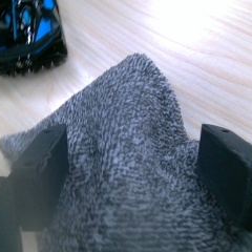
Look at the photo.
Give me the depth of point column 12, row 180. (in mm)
65
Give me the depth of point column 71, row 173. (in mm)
100
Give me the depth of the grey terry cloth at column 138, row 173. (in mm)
92
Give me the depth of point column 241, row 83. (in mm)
173
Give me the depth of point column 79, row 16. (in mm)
225
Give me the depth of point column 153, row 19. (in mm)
215
